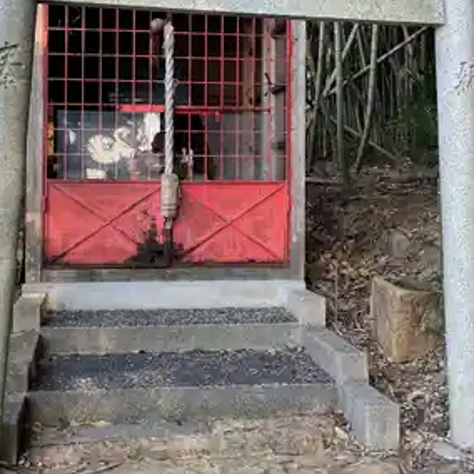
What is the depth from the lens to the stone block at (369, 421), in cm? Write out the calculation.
Edge pixels: (370, 384), (370, 450)
True size across the view ≈ 29.4 cm
Apparent size = 450 - 384 = 66 px
Focal length ≈ 820 px
Distance = focal length × true size / apparent size = 820 × 29.4 / 66 = 365.3 cm
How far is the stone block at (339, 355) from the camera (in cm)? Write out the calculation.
Edge pixels: (301, 335), (368, 379)
True size across the view ≈ 41.8 cm
Apparent size = √((368 - 301)² + (379 - 335)²) = 80 px
Distance = focal length × true size / apparent size = 820 × 41.8 / 80 = 428.4 cm
